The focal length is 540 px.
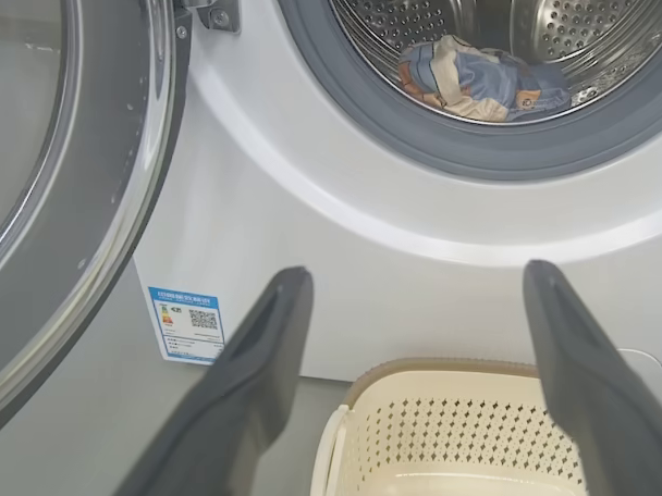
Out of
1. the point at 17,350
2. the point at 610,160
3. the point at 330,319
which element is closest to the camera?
the point at 17,350

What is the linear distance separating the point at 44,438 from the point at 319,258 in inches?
12.31

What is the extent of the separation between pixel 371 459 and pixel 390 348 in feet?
0.313

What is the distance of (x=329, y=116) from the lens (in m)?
0.382

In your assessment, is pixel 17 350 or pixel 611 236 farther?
pixel 611 236

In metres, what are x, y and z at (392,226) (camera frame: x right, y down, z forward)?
(0.051, -0.017, 0.433)

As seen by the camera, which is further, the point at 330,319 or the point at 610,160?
the point at 330,319

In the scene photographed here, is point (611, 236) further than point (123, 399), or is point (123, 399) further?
point (123, 399)

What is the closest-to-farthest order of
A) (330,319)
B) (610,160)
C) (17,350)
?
(17,350)
(610,160)
(330,319)

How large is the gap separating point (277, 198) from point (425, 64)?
0.174 m

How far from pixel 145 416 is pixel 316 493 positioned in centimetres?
26.2

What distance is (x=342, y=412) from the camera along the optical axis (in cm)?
41.4

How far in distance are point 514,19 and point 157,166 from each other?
542mm

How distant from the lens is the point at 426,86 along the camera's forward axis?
44.7 centimetres

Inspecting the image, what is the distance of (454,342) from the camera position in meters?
0.494

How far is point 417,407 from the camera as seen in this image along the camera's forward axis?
473 mm

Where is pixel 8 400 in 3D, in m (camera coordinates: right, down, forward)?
(-0.108, 0.051, 0.208)

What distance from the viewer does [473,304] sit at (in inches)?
18.00

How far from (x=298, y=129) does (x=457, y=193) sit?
0.130 meters

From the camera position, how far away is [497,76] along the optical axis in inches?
17.50

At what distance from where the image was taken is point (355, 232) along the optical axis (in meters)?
0.428

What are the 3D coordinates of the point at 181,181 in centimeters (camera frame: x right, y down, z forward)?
(-11.0, -5.1, 42.5)

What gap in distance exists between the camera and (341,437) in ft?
1.351
